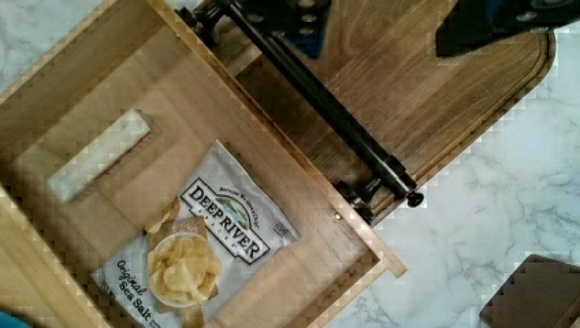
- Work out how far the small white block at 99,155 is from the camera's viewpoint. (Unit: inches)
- Approx. 16.7 in.
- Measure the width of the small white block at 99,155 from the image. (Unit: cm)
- Approx. 2.9 cm.
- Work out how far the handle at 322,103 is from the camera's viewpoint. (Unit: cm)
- Approx. 38.6 cm.
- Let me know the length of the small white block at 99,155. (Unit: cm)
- Approx. 11.3 cm.
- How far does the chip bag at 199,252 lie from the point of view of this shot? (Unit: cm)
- Approx. 40.4 cm.
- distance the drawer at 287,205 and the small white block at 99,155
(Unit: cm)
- Approx. 19.7 cm.
